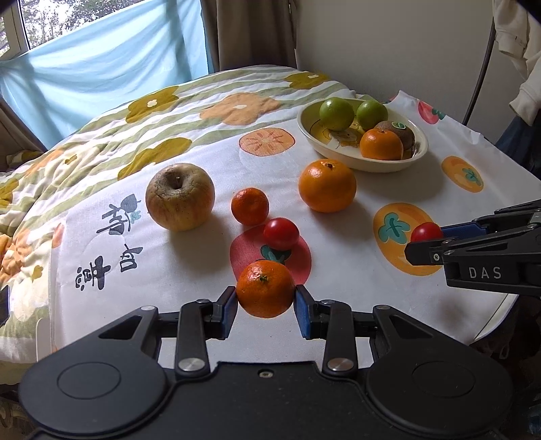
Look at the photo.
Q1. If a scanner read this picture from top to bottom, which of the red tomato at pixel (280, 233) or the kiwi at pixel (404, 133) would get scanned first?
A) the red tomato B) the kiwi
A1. B) the kiwi

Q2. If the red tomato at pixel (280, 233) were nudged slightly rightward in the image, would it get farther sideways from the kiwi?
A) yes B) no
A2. B) no

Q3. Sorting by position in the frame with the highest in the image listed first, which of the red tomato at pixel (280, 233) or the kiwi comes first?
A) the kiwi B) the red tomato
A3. A) the kiwi

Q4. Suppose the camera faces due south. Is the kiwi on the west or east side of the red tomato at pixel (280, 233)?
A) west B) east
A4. A) west

